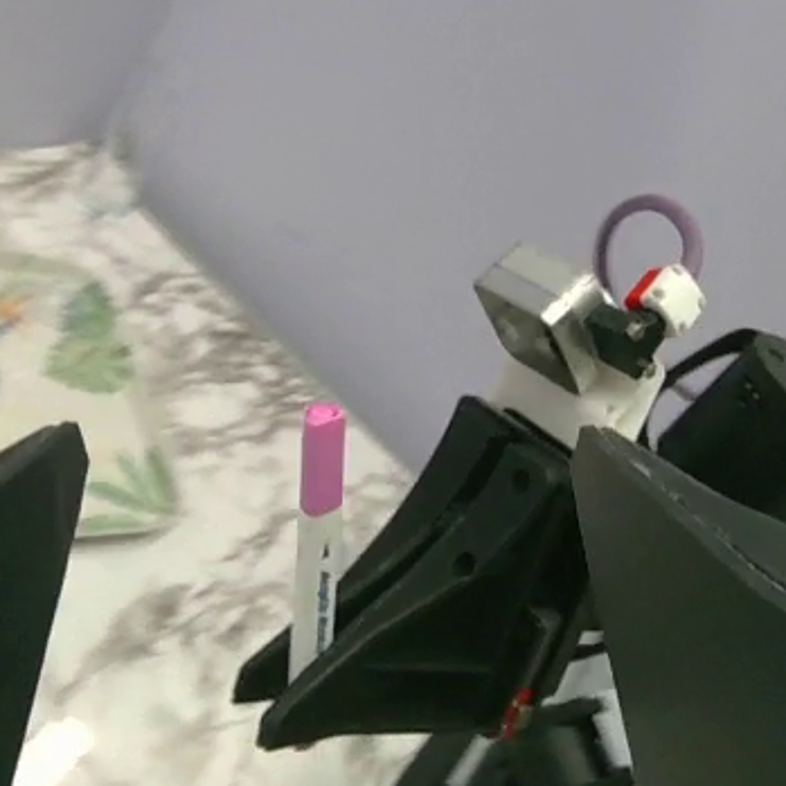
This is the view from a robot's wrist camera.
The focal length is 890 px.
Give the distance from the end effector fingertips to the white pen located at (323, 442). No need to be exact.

9 centimeters.

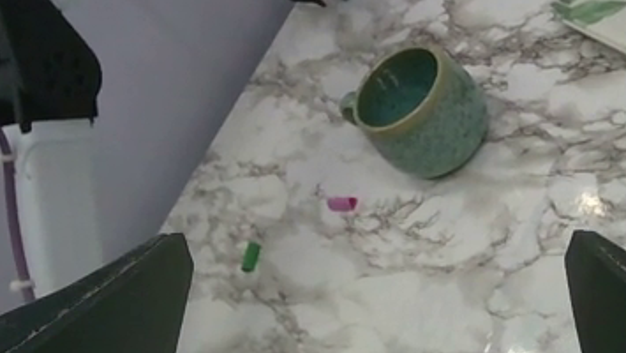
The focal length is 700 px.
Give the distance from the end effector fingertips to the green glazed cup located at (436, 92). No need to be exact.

42 centimeters.

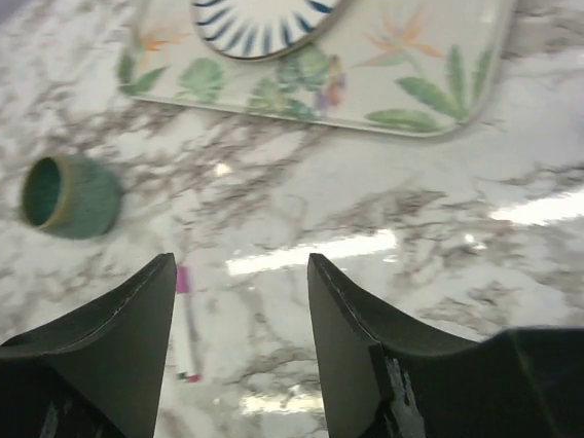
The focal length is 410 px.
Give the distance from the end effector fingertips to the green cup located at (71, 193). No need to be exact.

37 centimeters.

